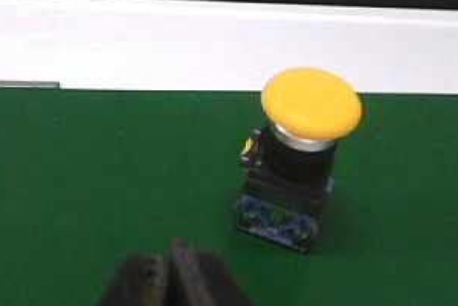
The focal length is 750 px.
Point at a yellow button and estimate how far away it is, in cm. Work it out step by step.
Pixel: (310, 103)
Edge pixels: (263, 104), (361, 104)
Size in the image = 361 − 263 = 98 px
Real size ≈ 3.8 cm
Depth = focal length × real size ÷ size in the image = 750 × 3.8 ÷ 98 = 29.1 cm
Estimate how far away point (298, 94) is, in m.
0.295
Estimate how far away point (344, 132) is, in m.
0.288
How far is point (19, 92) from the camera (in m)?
0.390
